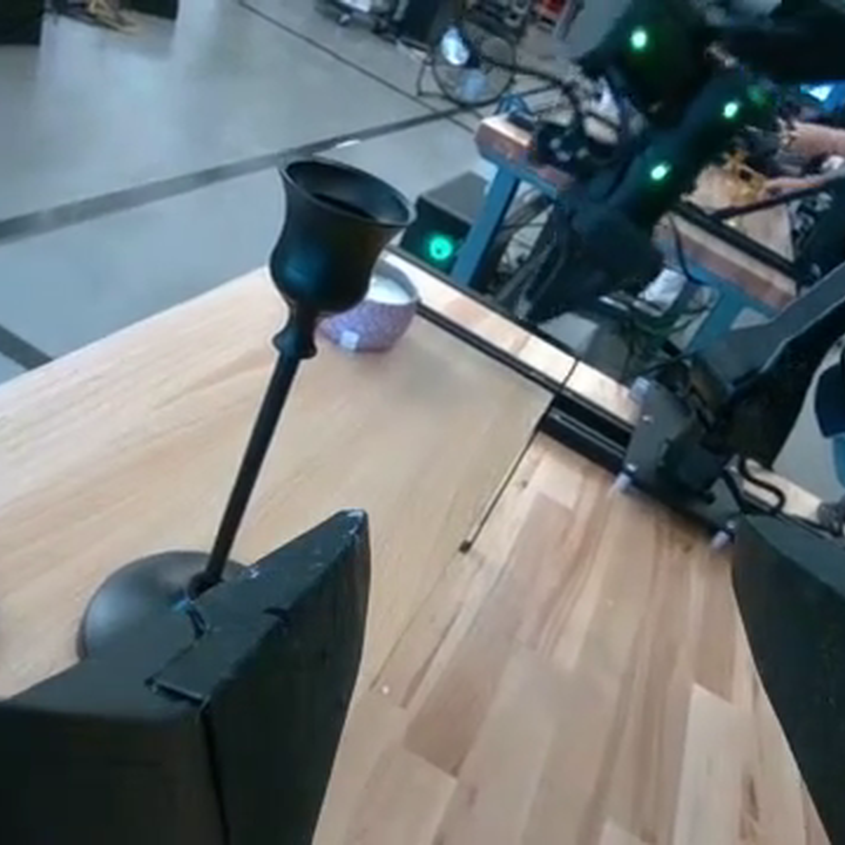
Cam view up-or-down from the tool axis for the black candle stick holder at x=348, y=212: up
the black candle stick holder at x=348, y=212 left-right relation to gripper: left
left or right from the fingertips to the pale round cup: left
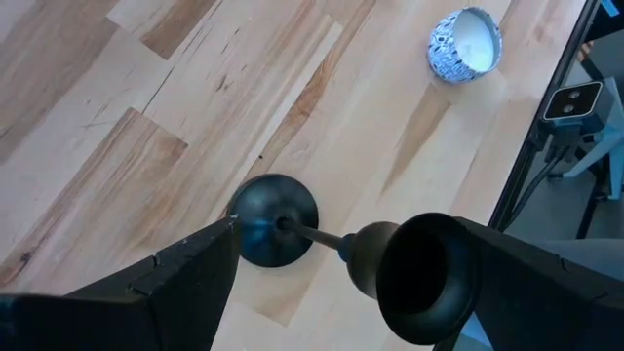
Cam view up-or-down from the tool axis for the round patterned cup: up
the round patterned cup left-right relation to gripper: right
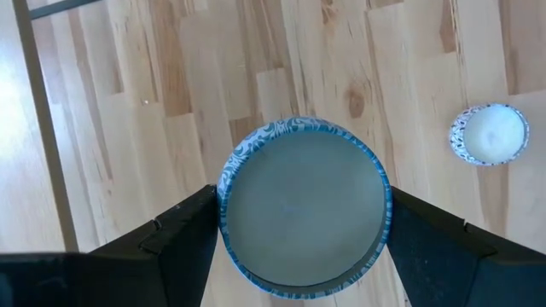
the small round tealight cup at x=490, y=127 left-right relation to gripper: right
